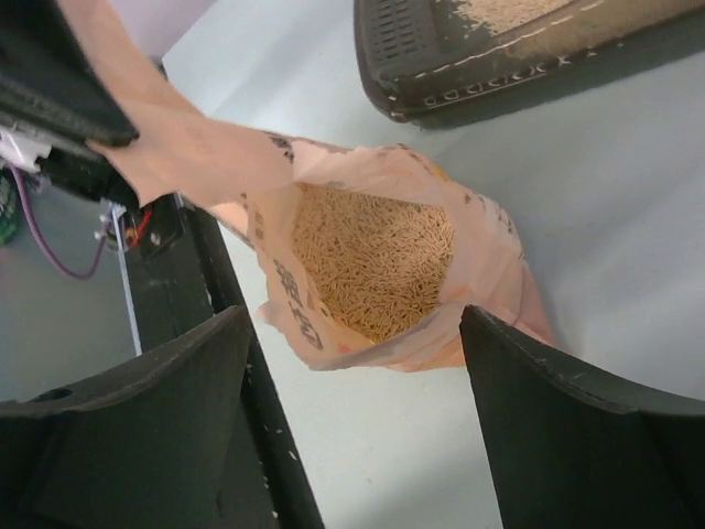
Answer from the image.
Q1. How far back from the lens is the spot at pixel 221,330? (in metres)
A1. approximately 0.121 metres

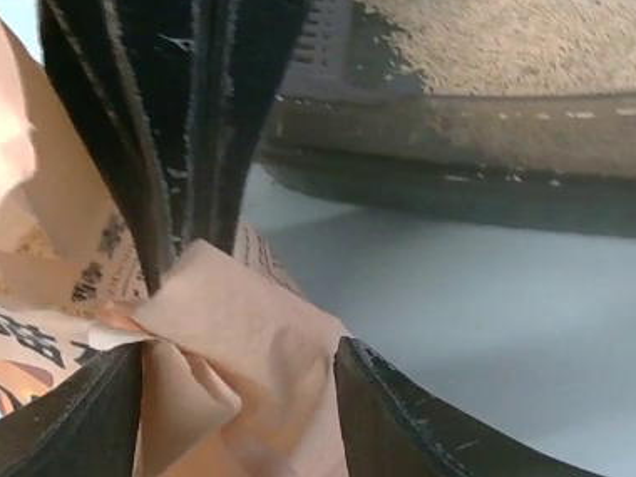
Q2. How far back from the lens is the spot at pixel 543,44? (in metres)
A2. approximately 0.431 metres

